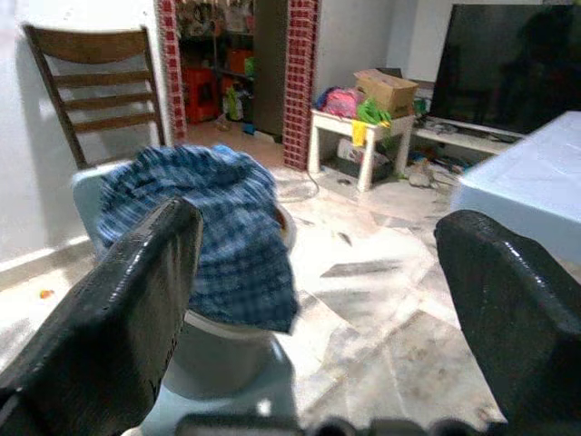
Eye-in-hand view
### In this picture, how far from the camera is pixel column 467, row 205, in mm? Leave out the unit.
427

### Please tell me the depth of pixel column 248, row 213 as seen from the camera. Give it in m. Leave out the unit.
0.46

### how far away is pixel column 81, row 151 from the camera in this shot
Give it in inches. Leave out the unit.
49

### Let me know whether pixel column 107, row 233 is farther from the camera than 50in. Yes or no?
No.

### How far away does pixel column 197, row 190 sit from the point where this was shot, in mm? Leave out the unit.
470

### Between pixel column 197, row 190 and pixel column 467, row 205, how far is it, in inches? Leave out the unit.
13

